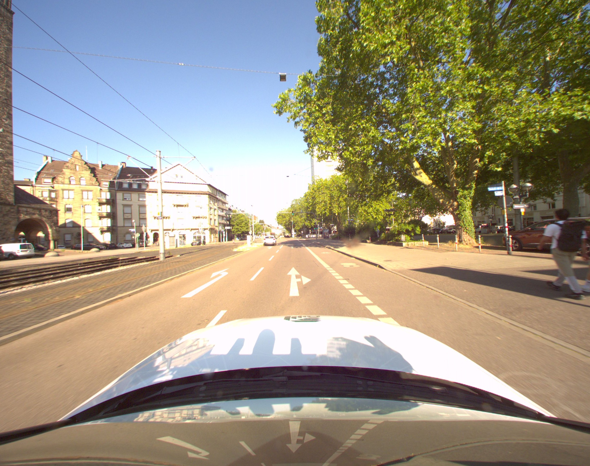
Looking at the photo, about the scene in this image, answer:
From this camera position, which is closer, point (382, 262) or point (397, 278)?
point (397, 278)

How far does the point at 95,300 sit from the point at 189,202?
68.6 meters

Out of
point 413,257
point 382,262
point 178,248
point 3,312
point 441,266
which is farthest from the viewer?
point 178,248

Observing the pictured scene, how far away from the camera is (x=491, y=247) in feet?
45.6

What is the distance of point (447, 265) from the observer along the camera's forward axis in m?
8.95

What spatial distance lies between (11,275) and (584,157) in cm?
3454

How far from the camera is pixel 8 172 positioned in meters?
28.7

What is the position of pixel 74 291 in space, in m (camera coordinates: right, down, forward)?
(-6.82, 1.79, 6.70)

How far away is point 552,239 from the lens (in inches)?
179

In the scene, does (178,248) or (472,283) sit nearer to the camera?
(472,283)

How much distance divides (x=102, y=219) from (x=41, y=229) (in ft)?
88.9

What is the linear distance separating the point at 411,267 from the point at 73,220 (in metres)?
76.5

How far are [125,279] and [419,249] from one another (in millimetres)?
17030

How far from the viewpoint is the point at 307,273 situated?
8.98 m

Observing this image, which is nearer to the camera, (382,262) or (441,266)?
(441,266)

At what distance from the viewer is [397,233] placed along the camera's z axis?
19.5 metres

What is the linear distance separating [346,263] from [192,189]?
67.1 metres

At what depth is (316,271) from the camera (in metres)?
9.59

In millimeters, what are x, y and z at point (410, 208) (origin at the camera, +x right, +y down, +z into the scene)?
(35548, -7400, 70757)

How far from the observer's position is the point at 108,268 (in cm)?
1371

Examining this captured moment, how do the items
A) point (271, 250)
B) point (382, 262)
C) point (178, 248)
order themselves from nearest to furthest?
point (382, 262), point (271, 250), point (178, 248)

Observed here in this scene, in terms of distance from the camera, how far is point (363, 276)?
8304 millimetres

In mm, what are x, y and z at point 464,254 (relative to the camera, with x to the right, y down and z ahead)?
(8912, 1196, 11896)
